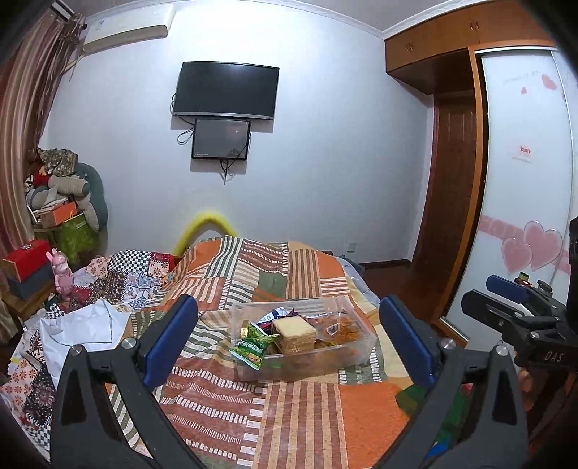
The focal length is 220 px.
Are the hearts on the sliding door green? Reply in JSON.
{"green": false, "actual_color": "pink"}

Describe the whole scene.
A bedroom with pale walls is seen past black and blue gripper parts, with screens and an air conditioner mounted high up. A clear tray of packaged items rests on a patchwork-covered bed. Patterned fabrics and assorted belongings are piled on the left, and a white sliding door with pink hearts is on the right.

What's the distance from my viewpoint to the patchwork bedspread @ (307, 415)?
Approximately 26 cm.

